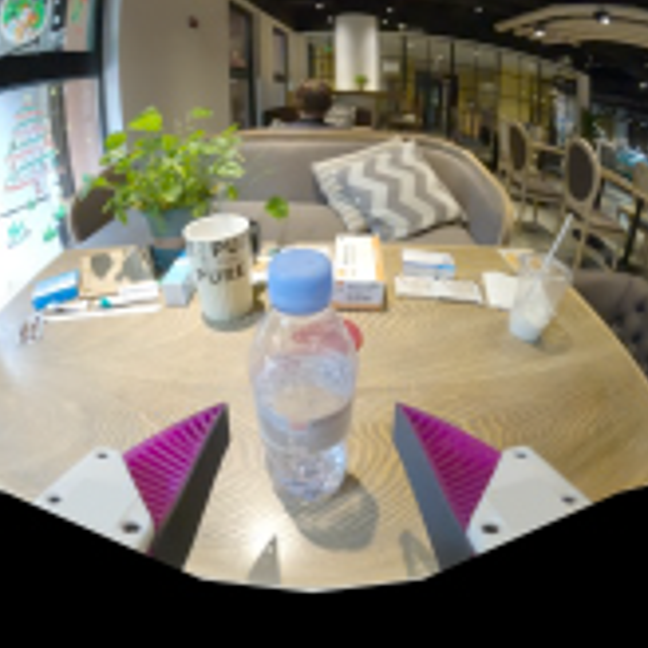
What's the depth to the small box at (357, 266)? I'd say 0.507 m.
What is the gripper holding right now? Nothing, its jaws are open
Report the depth value at the mug at (223, 262). I'd estimate 0.419 m.
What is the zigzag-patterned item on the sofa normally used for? It is a cushion, used for comfort or support when sitting.
Depth reading at the potted plant at (163, 167)? It's about 0.499 m away.
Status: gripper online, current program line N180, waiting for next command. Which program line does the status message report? N180
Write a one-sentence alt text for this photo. A robot gripper's view of a clear plastic bottle on a wooden café table, with a mug, small boxes and a leafy plant behind it.
